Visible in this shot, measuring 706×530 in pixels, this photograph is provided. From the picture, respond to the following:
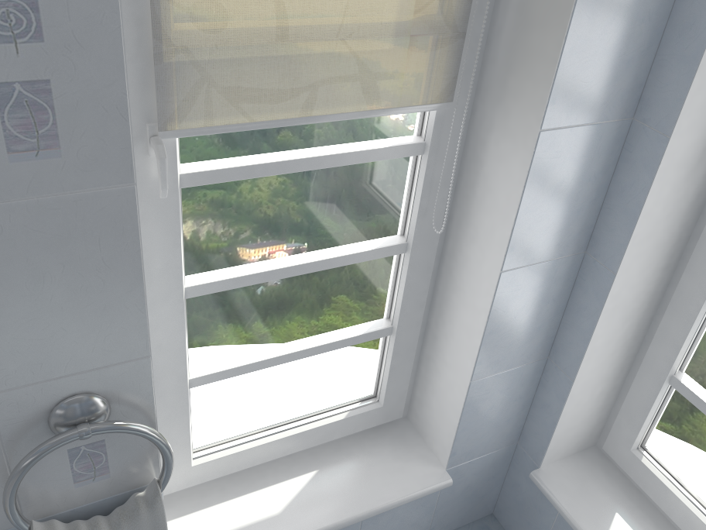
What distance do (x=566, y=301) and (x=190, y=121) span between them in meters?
1.02

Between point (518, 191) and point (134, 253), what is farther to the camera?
point (518, 191)

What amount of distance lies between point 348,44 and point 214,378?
2.60 feet

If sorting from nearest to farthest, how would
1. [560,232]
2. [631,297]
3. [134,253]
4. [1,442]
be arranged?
[134,253], [1,442], [560,232], [631,297]

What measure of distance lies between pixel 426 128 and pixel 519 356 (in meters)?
0.65

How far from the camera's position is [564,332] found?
173 cm

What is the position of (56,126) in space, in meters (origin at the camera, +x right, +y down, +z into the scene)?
(-0.39, -0.18, 0.89)

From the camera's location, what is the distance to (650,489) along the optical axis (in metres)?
1.83

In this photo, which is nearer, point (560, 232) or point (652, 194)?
point (652, 194)

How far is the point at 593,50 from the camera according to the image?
1.27 meters

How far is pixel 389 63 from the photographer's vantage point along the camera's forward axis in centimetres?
128

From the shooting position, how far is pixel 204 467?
66.8 inches

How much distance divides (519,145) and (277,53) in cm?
52

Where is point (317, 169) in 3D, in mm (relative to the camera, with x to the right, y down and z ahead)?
(-70, -191, 1374)

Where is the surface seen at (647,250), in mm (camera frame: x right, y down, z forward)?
(664, -32, 1550)

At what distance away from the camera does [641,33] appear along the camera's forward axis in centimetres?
130

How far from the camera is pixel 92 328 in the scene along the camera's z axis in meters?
1.09

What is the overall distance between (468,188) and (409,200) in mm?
138

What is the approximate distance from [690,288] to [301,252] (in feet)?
2.99

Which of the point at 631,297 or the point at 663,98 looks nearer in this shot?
the point at 663,98

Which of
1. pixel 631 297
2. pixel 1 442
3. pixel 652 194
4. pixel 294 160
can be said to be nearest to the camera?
pixel 1 442

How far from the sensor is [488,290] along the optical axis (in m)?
1.56

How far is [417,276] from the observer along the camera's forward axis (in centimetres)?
167
